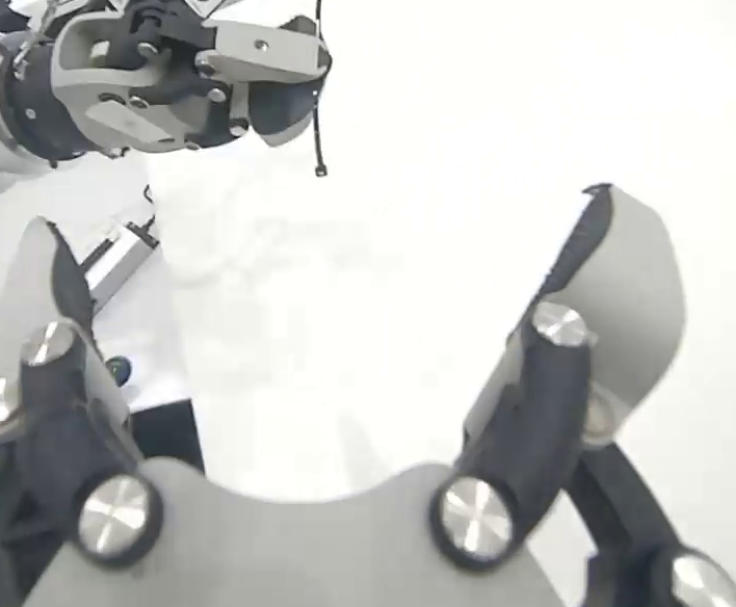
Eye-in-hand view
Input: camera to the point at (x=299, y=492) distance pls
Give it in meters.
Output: 0.313
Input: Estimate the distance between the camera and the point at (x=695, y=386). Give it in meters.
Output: 0.293
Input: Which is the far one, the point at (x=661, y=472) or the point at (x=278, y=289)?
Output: point at (x=278, y=289)
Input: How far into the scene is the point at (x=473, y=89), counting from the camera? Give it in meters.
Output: 0.372
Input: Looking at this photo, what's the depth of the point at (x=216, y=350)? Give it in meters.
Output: 0.350
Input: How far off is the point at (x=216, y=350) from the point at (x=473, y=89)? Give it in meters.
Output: 0.295
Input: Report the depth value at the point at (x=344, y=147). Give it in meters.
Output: 0.377
